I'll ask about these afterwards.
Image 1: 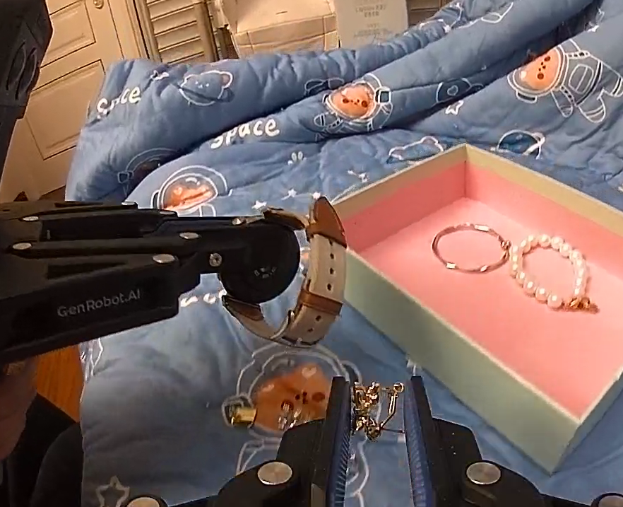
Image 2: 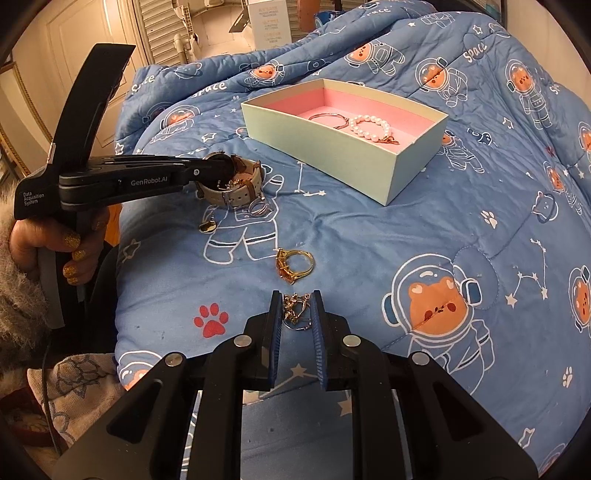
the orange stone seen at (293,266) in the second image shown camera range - 147 millimeters.
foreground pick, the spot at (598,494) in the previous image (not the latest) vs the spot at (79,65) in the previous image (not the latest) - The spot at (598,494) in the previous image (not the latest).
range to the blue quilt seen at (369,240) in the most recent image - 155 millimeters.
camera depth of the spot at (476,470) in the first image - 70 millimeters.
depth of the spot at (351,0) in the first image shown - 609 millimeters.
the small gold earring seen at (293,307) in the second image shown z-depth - 129 millimeters.
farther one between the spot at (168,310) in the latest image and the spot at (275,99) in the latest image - The spot at (275,99) in the latest image.
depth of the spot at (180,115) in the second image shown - 324 millimeters.
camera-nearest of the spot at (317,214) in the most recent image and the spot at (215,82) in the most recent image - The spot at (317,214) in the most recent image.
